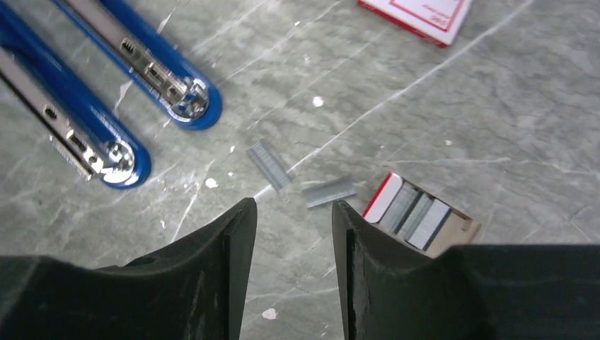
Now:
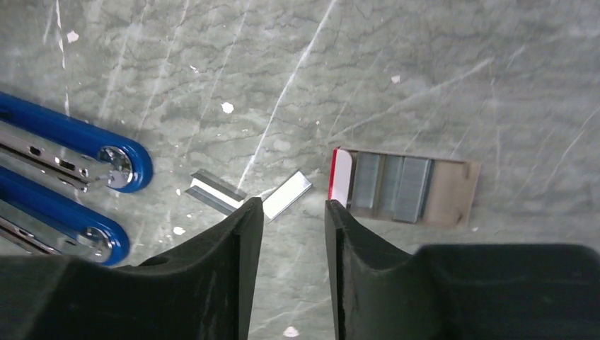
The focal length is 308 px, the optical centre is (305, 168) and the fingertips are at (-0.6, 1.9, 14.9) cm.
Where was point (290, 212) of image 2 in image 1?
[325, 207]
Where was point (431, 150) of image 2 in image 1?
[449, 202]
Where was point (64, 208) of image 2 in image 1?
[96, 114]
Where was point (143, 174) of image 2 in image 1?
[211, 119]
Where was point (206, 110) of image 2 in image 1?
[298, 94]
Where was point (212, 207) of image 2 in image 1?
[259, 175]
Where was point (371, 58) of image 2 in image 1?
[439, 121]
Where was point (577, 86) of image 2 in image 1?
[546, 198]
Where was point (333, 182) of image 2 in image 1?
[377, 197]
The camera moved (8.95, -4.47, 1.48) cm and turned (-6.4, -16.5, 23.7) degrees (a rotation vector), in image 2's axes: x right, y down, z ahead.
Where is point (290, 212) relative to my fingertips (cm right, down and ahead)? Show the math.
Same point in image 1: (325, 207)
Lens distortion: small
Corrected for the turn = (325, 207) rotated by (6.4, 16.5, -23.7) degrees = (423, 144)
Disparity in x = 423 − 290 = 133 px
Pixels from centre = 423 − 305 = 118 px
Depth = (focal length × move right − pixels from centre × move ahead) / disparity = (308 × 8.95 − 118 × 1.48) / 133 = (2756.6 − 174.64) / 133 = 2581.96 / 133 = 19.4 cm
Right of the camera = (x − centre x) × depth / focal length = (290 − 305) × 19.4 / 308 = -0.9 cm
Down from the camera = (y − centre y) × depth / focal length = (212 − 168) × 19.4 / 308 = 2.8 cm
Offset = (right, down, depth) − fingertips = (-0.9, 2.8, 19.4) − (-0.6, 1.9, 14.9) = (-0.3, 0.9, 4.5) cm
Between the fingers? no
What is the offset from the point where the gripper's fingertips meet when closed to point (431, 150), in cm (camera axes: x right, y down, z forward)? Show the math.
Same point in image 1: (449, 202)
Lens distortion: small
Corrected for the turn = (449, 202) rotated by (6.4, 16.5, -23.7) degrees = (571, 77)
Disparity in x = 571 − 431 = 140 px
Pixels from centre = 571 − 305 = 266 px
Depth = (focal length × move right − pixels from centre × move ahead) / disparity = (308 × 8.95 − 266 × 1.48) / 140 = (2756.6 − 393.68) / 140 = 2362.92 / 140 = 16.9 cm
Right of the camera = (x − centre x) × depth / focal length = (431 − 305) × 16.9 / 308 = 6.9 cm
Down from the camera = (y − centre y) × depth / focal length = (150 − 168) × 16.9 / 308 = -1.0 cm
Offset = (right, down, depth) − fingertips = (6.9, -1.0, 16.9) − (-0.6, 1.9, 14.9) = (7.5, -2.9, 2.0) cm
Between the fingers? no
